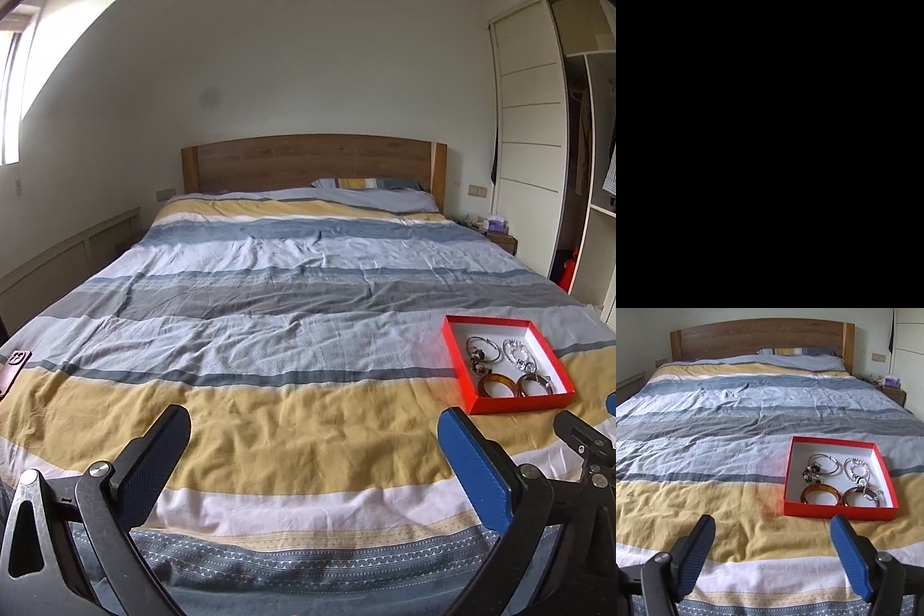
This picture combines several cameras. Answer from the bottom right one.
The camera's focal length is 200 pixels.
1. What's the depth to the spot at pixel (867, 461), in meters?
That's 0.443 m.
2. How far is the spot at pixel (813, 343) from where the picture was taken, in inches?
It's 65.4 in away.
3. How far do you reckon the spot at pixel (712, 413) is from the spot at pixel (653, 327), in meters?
approx 1.898 m
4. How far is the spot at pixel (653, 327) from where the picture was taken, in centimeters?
157.5 cm or so.
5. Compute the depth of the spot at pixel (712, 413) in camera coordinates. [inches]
Its depth is about 28.4 in.
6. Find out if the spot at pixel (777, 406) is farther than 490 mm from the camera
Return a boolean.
True
